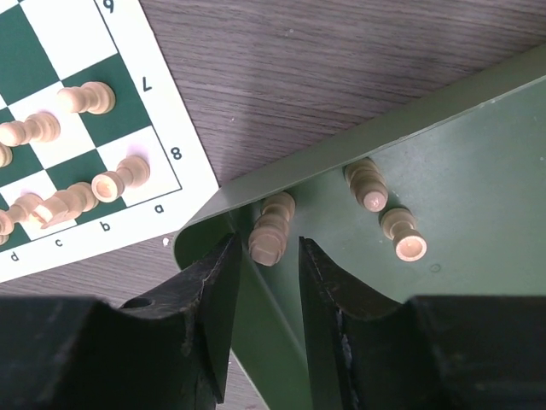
> Robot, is the green tray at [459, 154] under 8.4 inches from your finger tips?
Yes.
> Tell me whether the board at [60, 44] is left or right of the end effector.
Left.
> how far ahead of the gripper tips is the board at [60, 44] along its axis
In inches, please.
3.2 inches.
